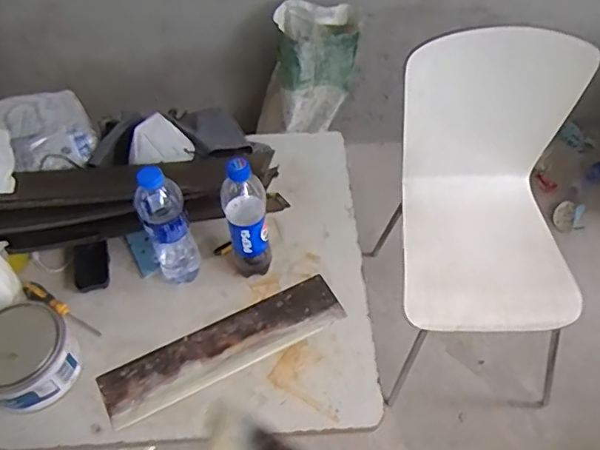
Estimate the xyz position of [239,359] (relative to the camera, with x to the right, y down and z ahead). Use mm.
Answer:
(-88, 194, 766)

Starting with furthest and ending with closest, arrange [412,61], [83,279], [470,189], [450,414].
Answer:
1. [450,414]
2. [470,189]
3. [412,61]
4. [83,279]

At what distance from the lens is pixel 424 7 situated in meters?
1.599

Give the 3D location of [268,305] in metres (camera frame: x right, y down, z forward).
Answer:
(-0.048, 0.124, 0.821)

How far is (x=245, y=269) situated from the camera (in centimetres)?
82.1

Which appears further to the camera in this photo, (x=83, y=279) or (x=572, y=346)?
(x=572, y=346)

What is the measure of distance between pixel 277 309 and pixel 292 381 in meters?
0.118

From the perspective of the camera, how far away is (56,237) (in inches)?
32.00

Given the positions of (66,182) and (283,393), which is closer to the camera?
(283,393)

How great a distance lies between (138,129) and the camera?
0.891 m

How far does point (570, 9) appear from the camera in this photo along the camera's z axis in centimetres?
164.4

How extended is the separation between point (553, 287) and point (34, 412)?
1018 mm

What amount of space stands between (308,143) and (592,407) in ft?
3.482

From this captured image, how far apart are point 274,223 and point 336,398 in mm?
315

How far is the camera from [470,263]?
1142 mm

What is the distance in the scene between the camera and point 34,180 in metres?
0.869

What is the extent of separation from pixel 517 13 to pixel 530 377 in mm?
1085

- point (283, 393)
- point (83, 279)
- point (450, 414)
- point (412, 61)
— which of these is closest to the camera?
point (283, 393)

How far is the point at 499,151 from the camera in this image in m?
1.242

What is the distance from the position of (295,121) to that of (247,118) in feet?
1.588

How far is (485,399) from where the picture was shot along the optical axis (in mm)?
1408

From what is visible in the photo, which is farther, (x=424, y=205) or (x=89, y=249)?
(x=424, y=205)

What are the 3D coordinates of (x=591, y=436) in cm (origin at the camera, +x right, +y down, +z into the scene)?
(75.2, 54.5, 136.8)
